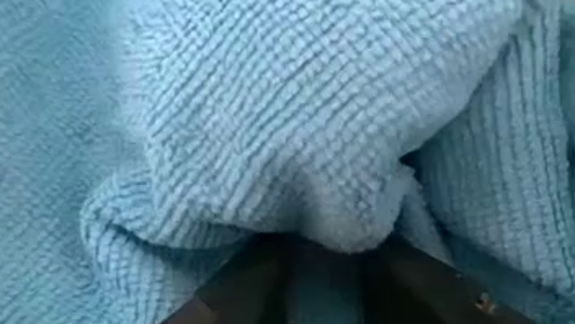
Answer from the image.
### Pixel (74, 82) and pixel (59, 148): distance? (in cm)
About 1.2 cm.

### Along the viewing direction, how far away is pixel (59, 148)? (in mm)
About 94 mm.

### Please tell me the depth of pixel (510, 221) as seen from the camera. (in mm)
About 84 mm.

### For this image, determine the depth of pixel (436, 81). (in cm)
About 7.7 cm.

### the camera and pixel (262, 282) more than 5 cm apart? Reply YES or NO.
YES.

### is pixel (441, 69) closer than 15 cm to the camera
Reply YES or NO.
YES.

